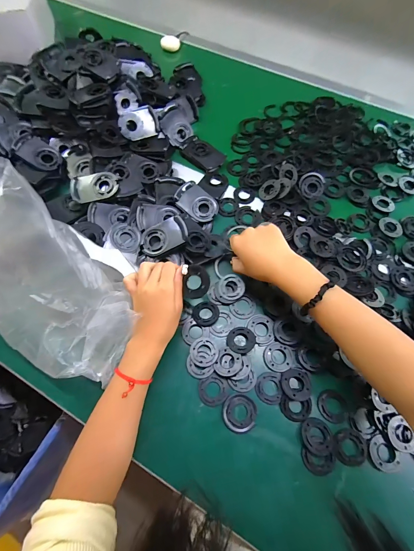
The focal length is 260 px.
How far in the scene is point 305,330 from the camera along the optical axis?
426mm

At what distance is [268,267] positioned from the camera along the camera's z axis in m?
0.366

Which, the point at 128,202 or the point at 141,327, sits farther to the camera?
the point at 128,202

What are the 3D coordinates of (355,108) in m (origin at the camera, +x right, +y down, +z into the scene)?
(0.362, -0.407, 0.640)

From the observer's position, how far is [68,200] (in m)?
0.509

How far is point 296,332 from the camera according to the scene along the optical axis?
42.7 cm

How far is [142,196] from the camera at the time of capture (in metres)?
0.499

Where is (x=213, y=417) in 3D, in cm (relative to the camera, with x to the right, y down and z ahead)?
(1.0, 20.7, 38.2)

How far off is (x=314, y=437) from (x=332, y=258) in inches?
11.06

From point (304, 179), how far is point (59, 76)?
21.71 inches

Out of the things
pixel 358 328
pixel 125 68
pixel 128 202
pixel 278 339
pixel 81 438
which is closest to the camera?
pixel 358 328

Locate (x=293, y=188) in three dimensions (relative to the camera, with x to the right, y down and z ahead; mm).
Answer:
(170, -172, 517)

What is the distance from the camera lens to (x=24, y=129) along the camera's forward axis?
0.521m

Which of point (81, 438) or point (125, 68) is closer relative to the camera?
point (81, 438)

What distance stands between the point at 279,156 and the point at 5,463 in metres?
1.061

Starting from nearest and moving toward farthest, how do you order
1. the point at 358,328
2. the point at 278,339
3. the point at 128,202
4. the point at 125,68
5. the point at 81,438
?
the point at 358,328, the point at 81,438, the point at 278,339, the point at 128,202, the point at 125,68

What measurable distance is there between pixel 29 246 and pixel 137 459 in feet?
1.002

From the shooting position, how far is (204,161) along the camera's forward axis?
0.564 meters

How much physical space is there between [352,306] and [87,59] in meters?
0.695

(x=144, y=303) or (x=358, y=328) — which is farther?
(x=144, y=303)

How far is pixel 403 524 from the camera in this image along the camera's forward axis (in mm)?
307

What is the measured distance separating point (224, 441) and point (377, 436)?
8.41 inches

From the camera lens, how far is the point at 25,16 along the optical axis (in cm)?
62.5
